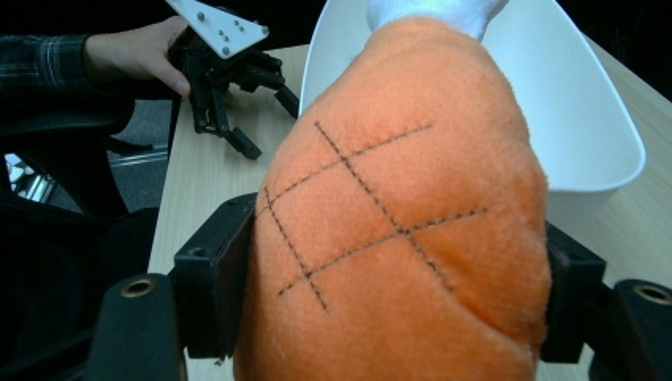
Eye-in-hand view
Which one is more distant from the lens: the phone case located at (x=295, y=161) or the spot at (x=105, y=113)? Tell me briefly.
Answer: There isn't a phone case in this view.
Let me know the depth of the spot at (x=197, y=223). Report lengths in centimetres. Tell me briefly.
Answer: That's 34.7 cm.
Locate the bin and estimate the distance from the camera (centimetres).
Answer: (x=585, y=119), 23.4 cm
